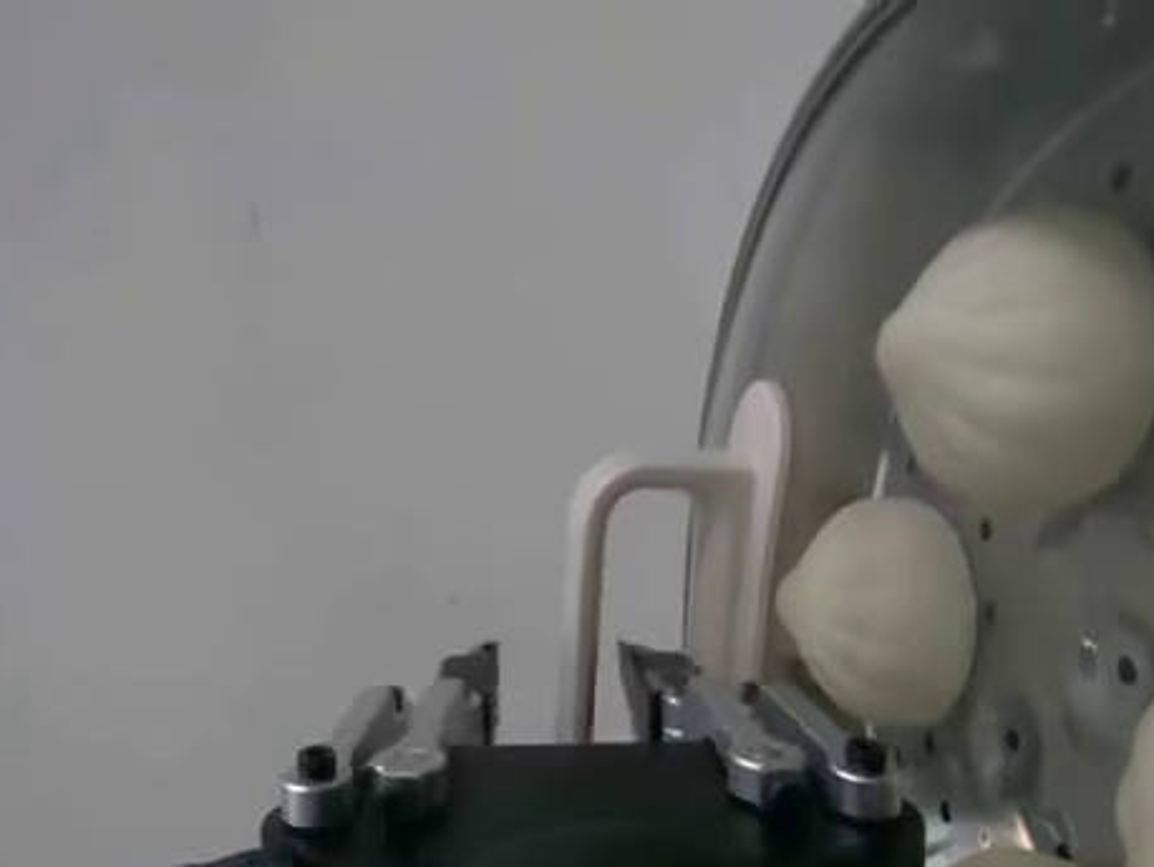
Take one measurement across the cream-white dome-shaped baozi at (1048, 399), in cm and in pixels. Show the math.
Physical span ≈ 7.4 cm
Endpoints: (982, 225), (1086, 498)
Apparent span = √((1086 − 982)² + (498 − 225)²) = 292 px
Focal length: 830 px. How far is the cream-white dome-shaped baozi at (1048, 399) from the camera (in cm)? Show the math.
Distance from the camera = focal length × physical span / apparent span = 830 × 7.4 / 292 = 21.0 cm
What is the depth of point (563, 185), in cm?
50.0
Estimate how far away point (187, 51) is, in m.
0.491
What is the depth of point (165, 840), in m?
0.552
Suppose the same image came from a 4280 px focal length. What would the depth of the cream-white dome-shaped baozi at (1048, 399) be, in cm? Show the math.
Distance from the camera = focal length × physical span / apparent span = 4280 × 7.4 / 292 = 108.5 cm
